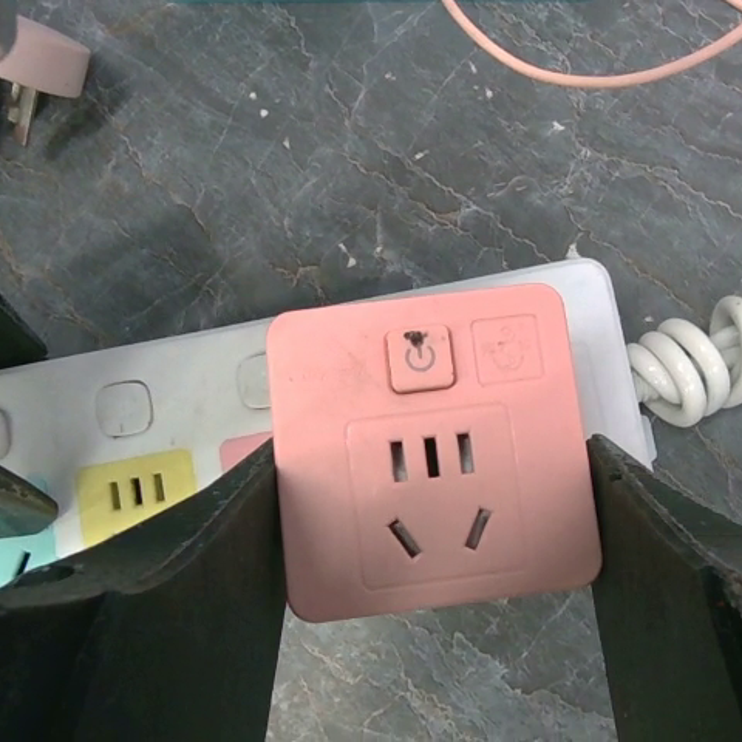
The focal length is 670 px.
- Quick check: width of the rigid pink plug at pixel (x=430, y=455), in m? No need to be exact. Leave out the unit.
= 0.06
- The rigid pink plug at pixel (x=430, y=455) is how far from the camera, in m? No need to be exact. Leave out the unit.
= 0.13
